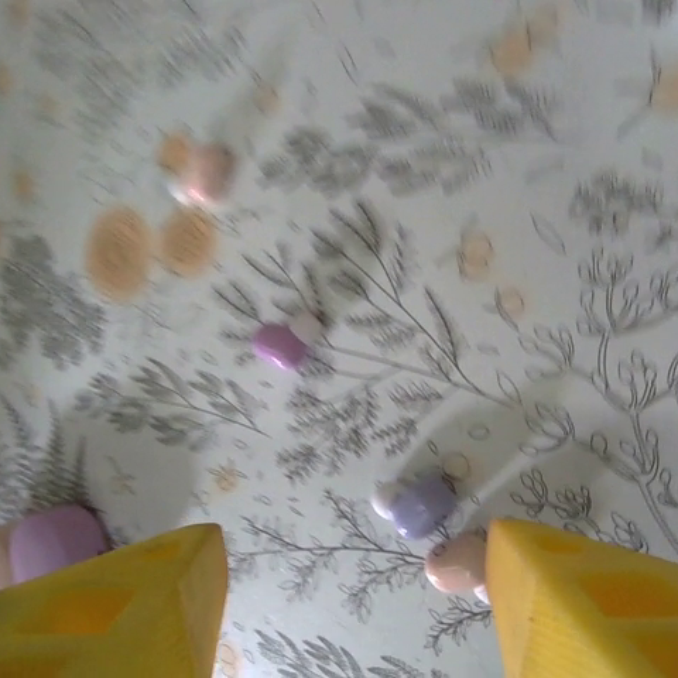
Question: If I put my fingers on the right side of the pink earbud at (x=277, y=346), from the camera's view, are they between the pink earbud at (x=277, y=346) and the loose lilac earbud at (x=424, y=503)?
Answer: yes

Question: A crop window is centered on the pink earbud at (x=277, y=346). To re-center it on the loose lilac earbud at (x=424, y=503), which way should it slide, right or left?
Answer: right

